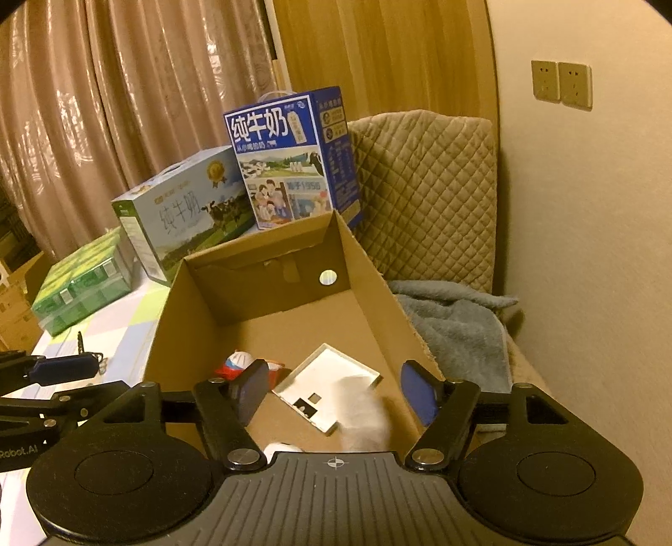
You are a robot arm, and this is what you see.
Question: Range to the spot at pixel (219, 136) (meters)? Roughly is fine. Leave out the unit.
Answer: 1.28

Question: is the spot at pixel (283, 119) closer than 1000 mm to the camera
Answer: yep

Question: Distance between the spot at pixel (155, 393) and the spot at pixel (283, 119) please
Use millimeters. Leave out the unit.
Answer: 518

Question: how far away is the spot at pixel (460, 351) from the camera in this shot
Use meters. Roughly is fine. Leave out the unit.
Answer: 0.63

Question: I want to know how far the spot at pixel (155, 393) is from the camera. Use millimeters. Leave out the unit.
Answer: 78

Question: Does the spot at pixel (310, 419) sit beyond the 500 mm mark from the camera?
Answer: nope

